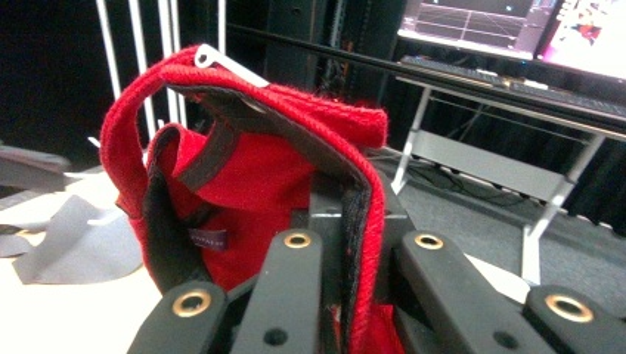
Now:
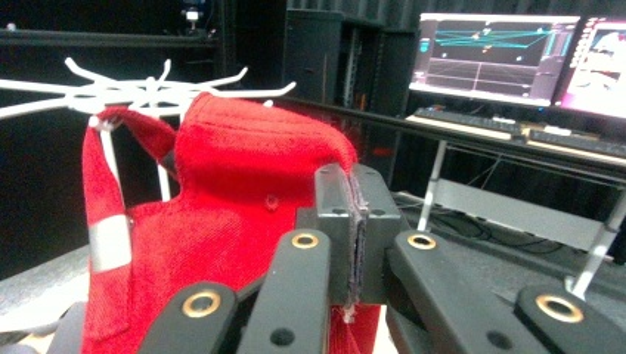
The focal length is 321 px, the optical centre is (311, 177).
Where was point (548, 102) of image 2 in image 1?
[531, 55]
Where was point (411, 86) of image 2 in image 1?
[399, 33]
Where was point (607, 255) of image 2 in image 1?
[562, 208]
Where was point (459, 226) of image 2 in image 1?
[434, 178]
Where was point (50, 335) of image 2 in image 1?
[42, 233]
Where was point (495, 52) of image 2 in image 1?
[485, 0]
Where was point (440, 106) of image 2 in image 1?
[426, 56]
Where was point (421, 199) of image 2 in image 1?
[400, 152]
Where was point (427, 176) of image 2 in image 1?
[408, 127]
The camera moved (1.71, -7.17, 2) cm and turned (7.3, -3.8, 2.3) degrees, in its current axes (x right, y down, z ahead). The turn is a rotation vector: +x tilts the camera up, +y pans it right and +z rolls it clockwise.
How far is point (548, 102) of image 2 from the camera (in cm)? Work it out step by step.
Same point in image 1: (531, 55)
Lens distortion: small
Corrected for the turn = (531, 55) rotated by (-7.3, 3.8, -2.3) degrees = (549, 86)
Parallax in y = 86 − 102 = -16 px
Pixels from centre = 86 − 177 = -91 px
Depth = (focal length × move down − pixels from centre × move ahead) ÷ parallax = (321 × (-7.17) − (-91) × 2) ÷ (-16) = (-2301.57 − (-182)) ÷ (-16) = -2119.57 ÷ (-16) = 132.5 cm
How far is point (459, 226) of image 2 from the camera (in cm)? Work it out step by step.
Same point in image 1: (434, 178)
Lens distortion: small
Corrected for the turn = (434, 178) rotated by (-7.3, 3.8, -2.3) degrees = (461, 214)
Parallax in y = 214 − 226 = -12 px
Pixels from centre = 214 − 177 = 37 px
Depth = (focal length × move down − pixels from centre × move ahead) ÷ parallax = (321 × (-7.17) − 37 × 2) ÷ (-12) = (-2301.57 − 74) ÷ (-12) = -2375.57 ÷ (-12) = 198.0 cm
